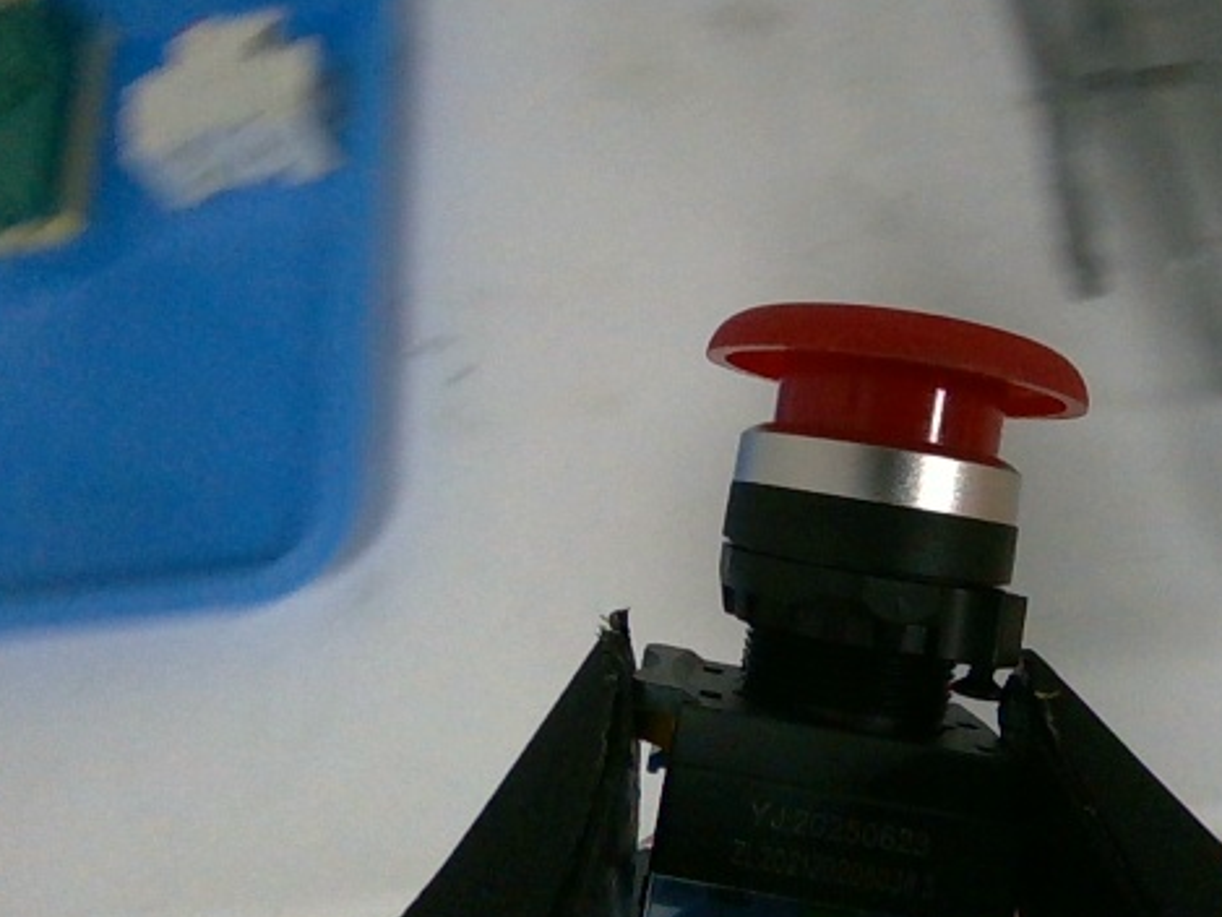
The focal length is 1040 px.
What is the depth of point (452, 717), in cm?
34.4
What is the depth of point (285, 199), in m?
0.440
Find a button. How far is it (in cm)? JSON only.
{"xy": [887, 425], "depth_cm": 8.7}
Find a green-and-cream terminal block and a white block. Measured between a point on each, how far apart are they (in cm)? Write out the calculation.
Green-and-cream terminal block: at (9, 123), depth ~ 44.0 cm
White block: at (233, 113), depth ~ 41.3 cm
Offset across the image ~ 10.9 cm
Depth offset = 44.0 - 41.3 = 2.7 cm
Straight-line distance = sqrt(offset across the image**2 + depth offset**2) = sqrt(10.9**2 + 2.7**2) = 11.2 cm
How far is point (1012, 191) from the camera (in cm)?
41.3
